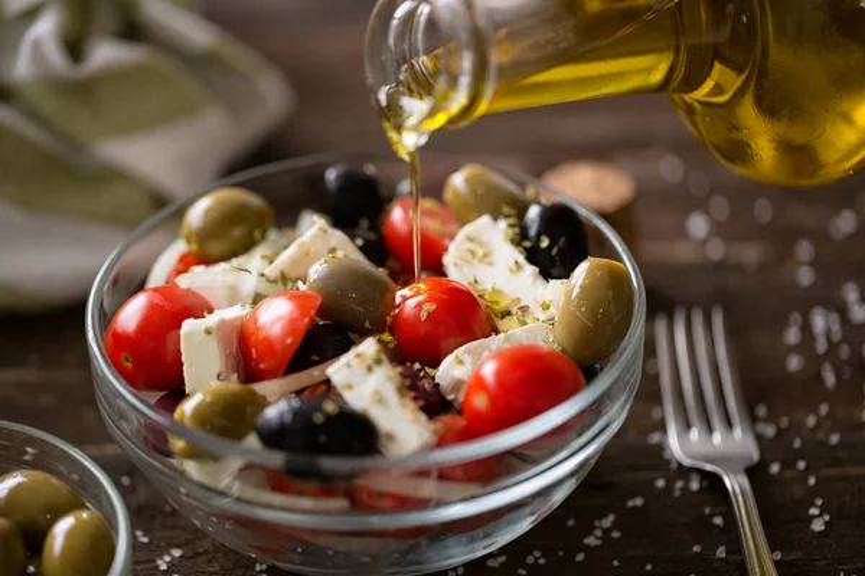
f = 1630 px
**In the actual world, the fork tine seen at 730,376 is how far from the bowl rim seen at 366,462 in inches?**
6.5 inches

**Could you estimate how far the fork tine seen at 730,376 is from the camera in inches?**
18.6 inches

**What's the z-distance of the cherry tomato seen at 518,386 from the camera in inches?**
14.4 inches

**the camera and the bowl rim seen at 366,462 less than 5.4 inches apart?**
No

**Give me the range from the camera to the white feta cheese cube seen at 482,352. (in inches)**
15.1 inches

**Determine the distance from the white feta cheese cube seen at 482,352 to the black olive seen at 316,428. (in inches)**
2.1 inches

**Check whether the black olive seen at 316,428 lies at a greater depth than point 157,97.**
No

